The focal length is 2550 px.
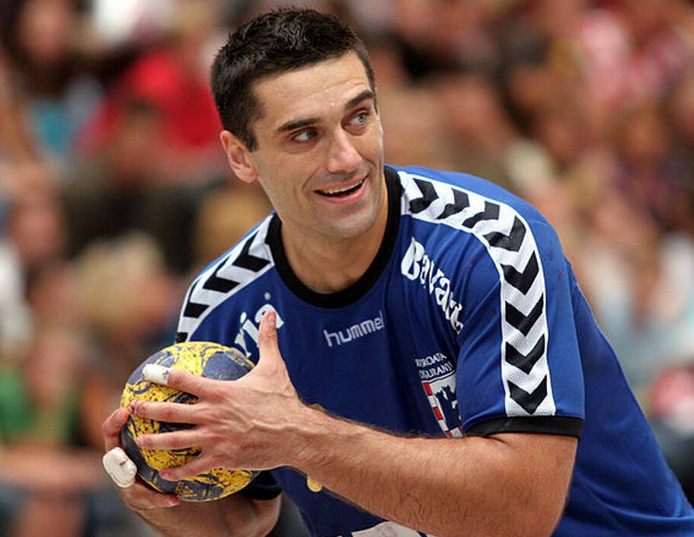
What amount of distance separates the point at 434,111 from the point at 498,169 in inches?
44.6

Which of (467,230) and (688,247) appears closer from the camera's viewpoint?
(467,230)

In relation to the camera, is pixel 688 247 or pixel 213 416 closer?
pixel 213 416

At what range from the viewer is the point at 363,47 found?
8056mm

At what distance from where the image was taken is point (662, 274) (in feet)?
65.9

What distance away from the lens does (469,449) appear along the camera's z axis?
22.6 feet

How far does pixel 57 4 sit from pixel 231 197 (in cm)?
362

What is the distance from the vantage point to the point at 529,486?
6817 mm

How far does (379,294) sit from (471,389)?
31.5 inches

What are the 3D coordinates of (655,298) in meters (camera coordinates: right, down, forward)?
(2.32, 0.23, 19.18)

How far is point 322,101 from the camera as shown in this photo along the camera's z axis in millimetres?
7533

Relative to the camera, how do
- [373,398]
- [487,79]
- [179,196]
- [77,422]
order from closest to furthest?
[373,398], [77,422], [179,196], [487,79]

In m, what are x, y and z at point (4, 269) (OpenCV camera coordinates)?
(-2.32, 0.01, 17.26)

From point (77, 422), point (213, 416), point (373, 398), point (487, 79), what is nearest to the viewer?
point (213, 416)

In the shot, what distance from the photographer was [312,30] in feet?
25.4

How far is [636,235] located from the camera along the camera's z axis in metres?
20.8

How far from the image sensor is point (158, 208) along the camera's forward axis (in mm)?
18148

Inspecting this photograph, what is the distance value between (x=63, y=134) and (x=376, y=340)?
12487 mm

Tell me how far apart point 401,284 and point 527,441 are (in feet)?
3.42

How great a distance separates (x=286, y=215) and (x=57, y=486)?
20.5 ft

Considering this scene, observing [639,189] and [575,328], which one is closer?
[575,328]

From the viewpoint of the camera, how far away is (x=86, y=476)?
47.1 ft

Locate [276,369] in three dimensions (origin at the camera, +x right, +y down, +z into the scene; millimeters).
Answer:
(-193, 276, 7012)
